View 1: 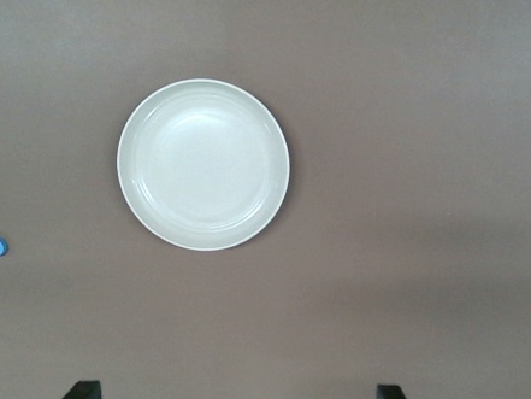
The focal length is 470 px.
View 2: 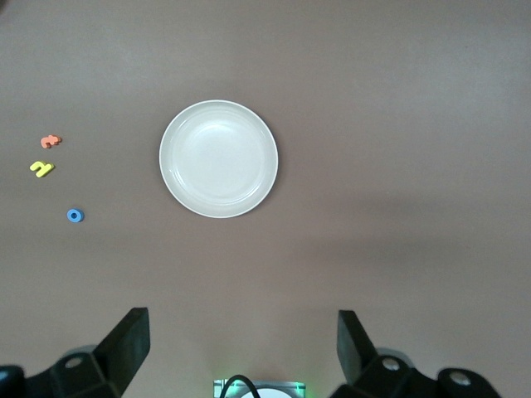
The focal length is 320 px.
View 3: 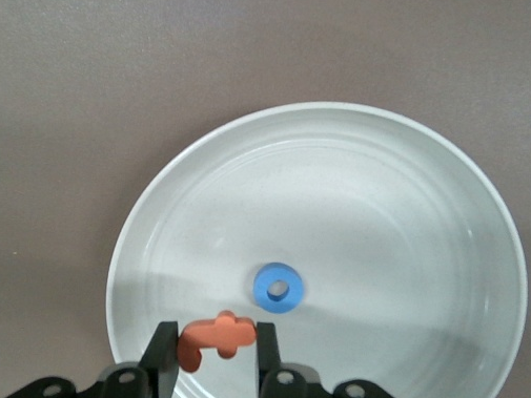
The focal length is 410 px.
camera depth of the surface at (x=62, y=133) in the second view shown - 55 cm
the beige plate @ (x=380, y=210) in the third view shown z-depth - 21 cm
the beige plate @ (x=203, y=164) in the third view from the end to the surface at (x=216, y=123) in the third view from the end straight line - 5 cm
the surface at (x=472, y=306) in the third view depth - 21 cm
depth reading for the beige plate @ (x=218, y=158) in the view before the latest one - 56 cm
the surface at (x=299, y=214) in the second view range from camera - 59 cm
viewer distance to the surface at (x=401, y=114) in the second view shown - 55 cm
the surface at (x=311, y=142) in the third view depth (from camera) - 19 cm
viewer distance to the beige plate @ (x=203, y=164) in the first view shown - 56 cm
